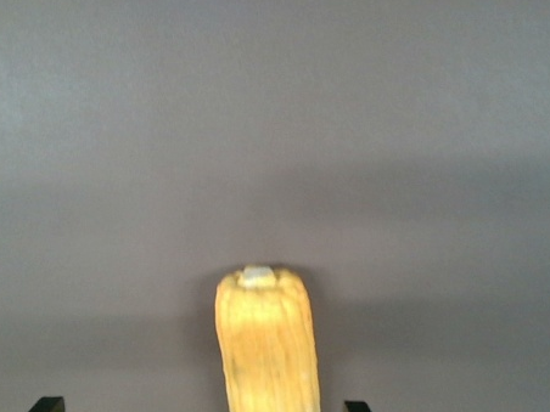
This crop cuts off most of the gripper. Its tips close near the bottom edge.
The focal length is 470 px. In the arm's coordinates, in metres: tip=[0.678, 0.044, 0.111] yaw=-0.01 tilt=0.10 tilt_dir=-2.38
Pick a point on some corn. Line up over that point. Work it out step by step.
Corn: pixel (262, 304)
Spot straight below the gripper: (226, 332)
Offset right in the picture ≈ 0.018 m
Offset up in the picture ≈ 0.015 m
Picture right, in the arm's axes = (cos(yaw), sin(yaw)) = (cos(-0.01), sin(-0.01)) = (1.000, -0.010)
Picture up, in the arm's axes = (-sin(yaw), cos(yaw)) = (0.010, 1.000)
Move = offset right * picture right + offset up * picture up = 0.018 * (1.000, -0.010) + 0.015 * (0.010, 1.000) = (0.018, 0.015) m
Target = tip + move = (0.678, 0.044) + (0.018, 0.015) = (0.696, 0.059) m
Length of the move = sqrt(0.018^2 + 0.015^2) = 0.023 m
Lined up already (within 0.02 m)? 0.023 >= 0.02, so no
